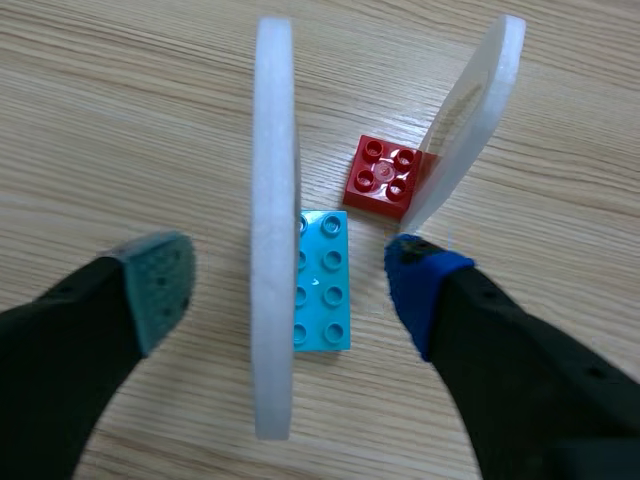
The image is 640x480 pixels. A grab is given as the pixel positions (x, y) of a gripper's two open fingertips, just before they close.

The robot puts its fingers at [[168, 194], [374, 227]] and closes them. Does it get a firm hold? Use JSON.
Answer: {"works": true}

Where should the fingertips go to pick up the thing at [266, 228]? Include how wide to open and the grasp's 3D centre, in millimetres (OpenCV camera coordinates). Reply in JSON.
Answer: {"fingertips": [[210, 242], [340, 242]], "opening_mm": 30, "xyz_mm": [-12, 1, 91]}

